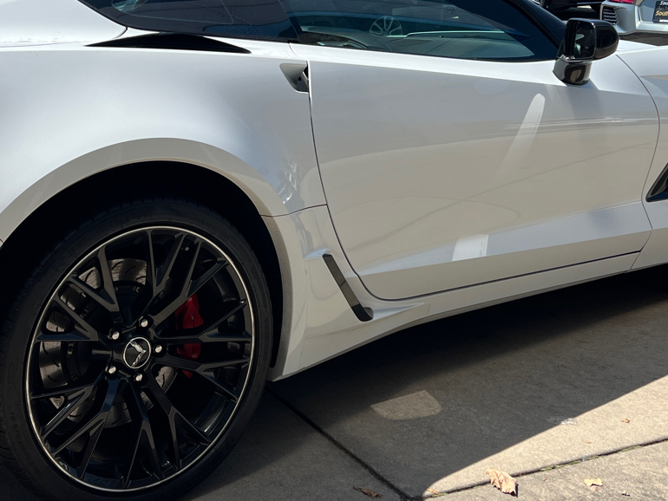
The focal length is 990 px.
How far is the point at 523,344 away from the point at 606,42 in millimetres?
1122

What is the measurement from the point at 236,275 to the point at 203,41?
62cm

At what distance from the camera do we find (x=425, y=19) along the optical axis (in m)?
3.15

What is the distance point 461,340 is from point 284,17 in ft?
5.12

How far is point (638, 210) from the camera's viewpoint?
145 inches

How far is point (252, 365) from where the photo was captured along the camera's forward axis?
8.64ft

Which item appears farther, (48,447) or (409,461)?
(409,461)

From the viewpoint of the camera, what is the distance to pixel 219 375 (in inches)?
103

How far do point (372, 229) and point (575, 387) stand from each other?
3.37 ft

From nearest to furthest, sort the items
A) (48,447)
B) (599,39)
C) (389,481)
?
(48,447), (389,481), (599,39)

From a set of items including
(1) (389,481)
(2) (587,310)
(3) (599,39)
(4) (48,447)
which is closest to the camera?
(4) (48,447)

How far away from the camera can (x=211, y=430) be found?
8.52ft

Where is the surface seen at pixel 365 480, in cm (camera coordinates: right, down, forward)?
(8, 62, 277)

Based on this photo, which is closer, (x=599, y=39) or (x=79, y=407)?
(x=79, y=407)

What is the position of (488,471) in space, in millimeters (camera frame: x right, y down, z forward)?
(417, 605, 2849)

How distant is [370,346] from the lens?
3715 millimetres

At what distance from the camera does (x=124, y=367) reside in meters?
2.39

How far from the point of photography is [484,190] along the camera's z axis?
10.2 ft

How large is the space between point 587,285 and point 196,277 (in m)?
2.43

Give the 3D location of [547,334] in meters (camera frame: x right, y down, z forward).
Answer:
(0.79, 0.31, 3.87)

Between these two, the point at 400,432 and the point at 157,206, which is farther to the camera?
the point at 400,432

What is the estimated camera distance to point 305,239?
8.73 feet

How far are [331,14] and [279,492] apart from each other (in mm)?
1354
